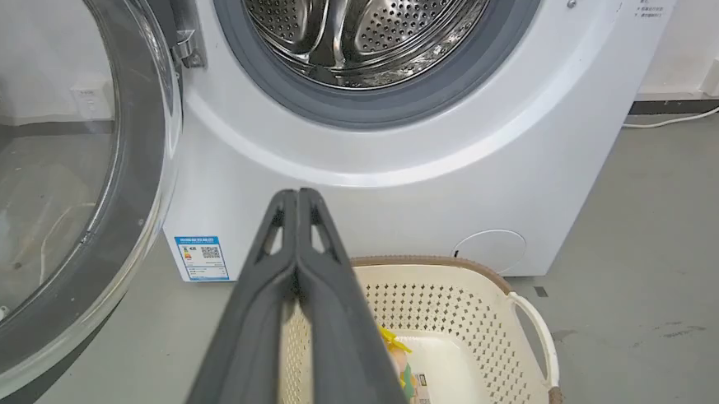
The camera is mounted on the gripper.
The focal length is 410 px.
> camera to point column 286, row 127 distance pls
about 49.2 cm
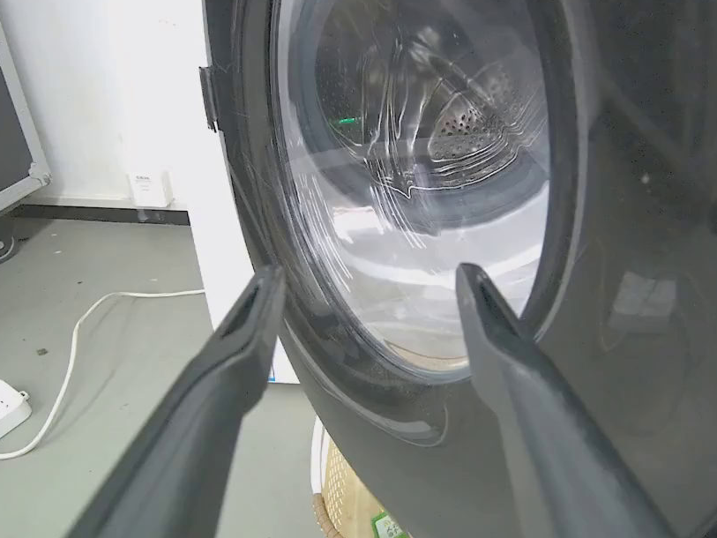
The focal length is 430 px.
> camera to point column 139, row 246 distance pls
about 110.3 cm
